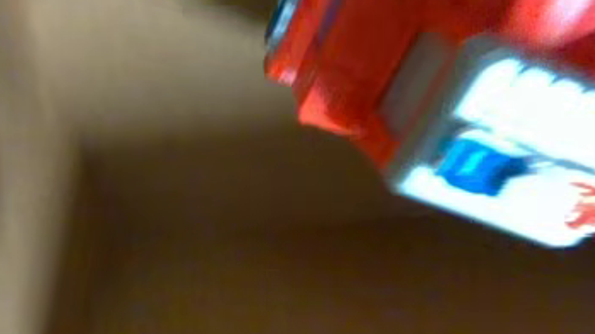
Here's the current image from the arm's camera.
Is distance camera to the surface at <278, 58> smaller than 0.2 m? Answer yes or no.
yes
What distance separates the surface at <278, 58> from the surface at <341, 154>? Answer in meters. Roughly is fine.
0.05 m
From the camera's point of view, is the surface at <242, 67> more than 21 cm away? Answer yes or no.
no
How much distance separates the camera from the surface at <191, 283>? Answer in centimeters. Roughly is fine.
17 cm
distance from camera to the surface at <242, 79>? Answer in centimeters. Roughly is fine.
16 cm
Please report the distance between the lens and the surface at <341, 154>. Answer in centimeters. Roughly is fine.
17 cm
